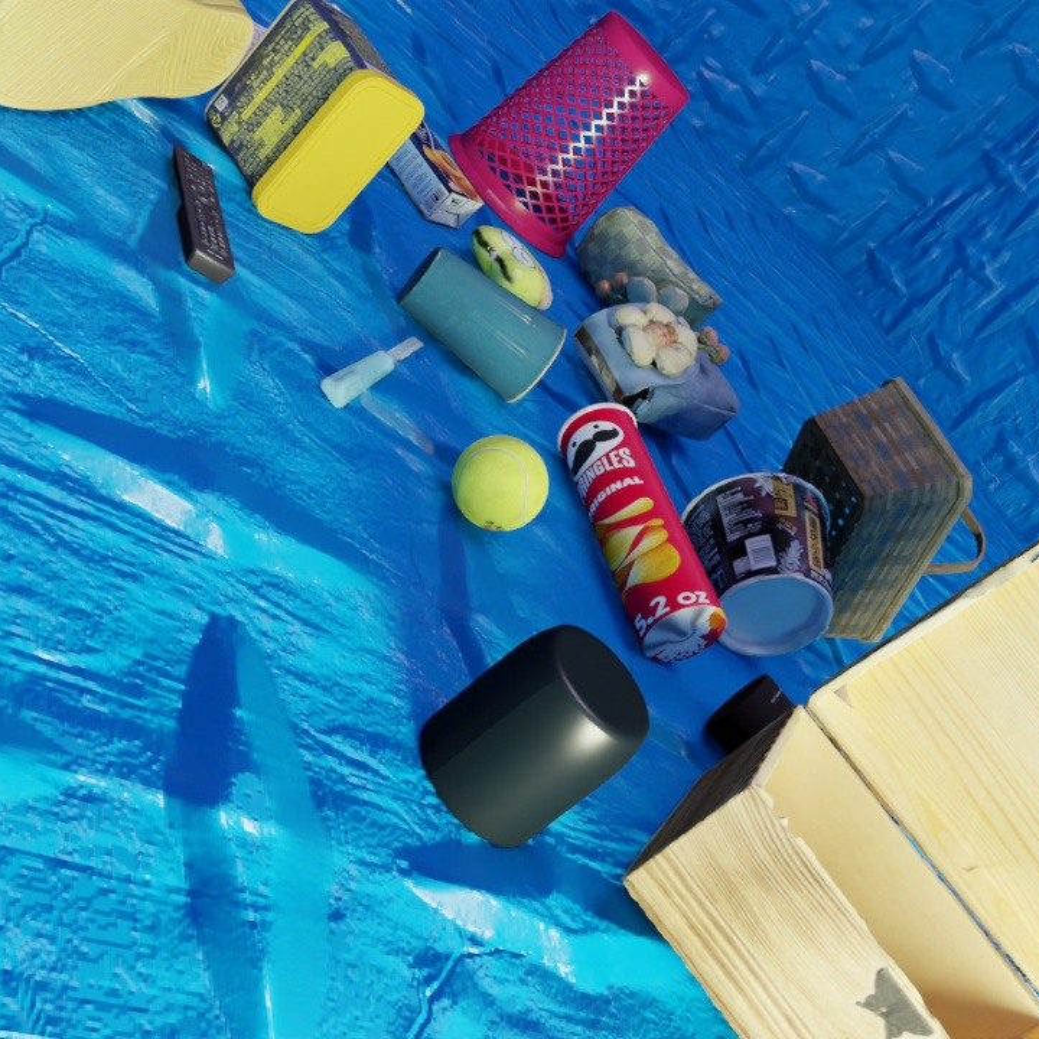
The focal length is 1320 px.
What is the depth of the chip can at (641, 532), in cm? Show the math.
Opposite edges: (589, 405), (691, 657)
Actual size across the line of sight ≈ 21.5 cm
Apparent size = sqrt((691 - 589)^2 + (657 - 405)^2) = 272 px
Depth = focal length * actual size / apparent size = 1320 * 21.5 / 272 = 104.3 cm
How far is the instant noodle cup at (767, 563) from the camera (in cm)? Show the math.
Opposite edges: (758, 472), (758, 656)
Actual size across the line of sight ≈ 15.8 cm
Apparent size = 656 - 472 = 184 px
Depth = focal length * actual size / apparent size = 1320 * 15.8 / 184 = 113.3 cm
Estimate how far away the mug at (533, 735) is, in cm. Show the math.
Opposite edges: (444, 804), (624, 664)
Actual size across the line of sight ≈ 12.3 cm
Apparent size = sqrt((624 - 444)^2 + (804 - 664)^2) = 228 px
Depth = focal length * actual size / apparent size = 1320 * 12.3 / 228 = 71.2 cm
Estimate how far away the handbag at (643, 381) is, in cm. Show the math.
Opposite edges: (576, 330), (738, 410)
Actual size across the line of sight ≈ 18.2 cm
Apparent size = sqrt((738 - 576)^2 + (410 - 330)^2) = 181 px
Depth = focal length * actual size / apparent size = 1320 * 18.2 / 181 = 132.7 cm
